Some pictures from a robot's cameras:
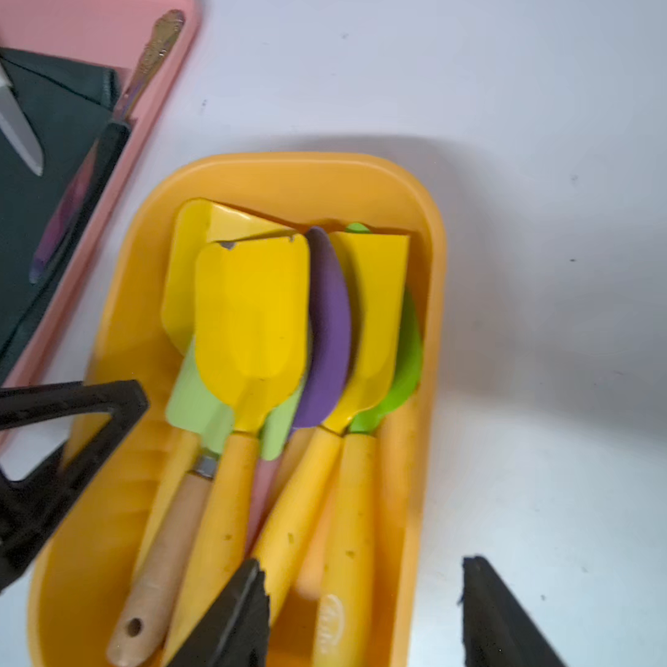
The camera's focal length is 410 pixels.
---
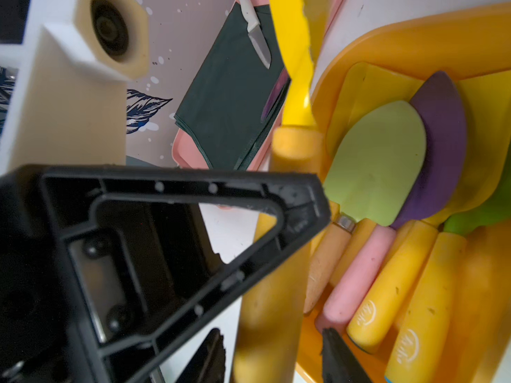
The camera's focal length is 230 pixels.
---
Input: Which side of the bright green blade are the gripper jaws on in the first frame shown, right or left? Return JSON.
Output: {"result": "right"}
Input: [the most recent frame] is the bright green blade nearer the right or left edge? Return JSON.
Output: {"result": "right"}
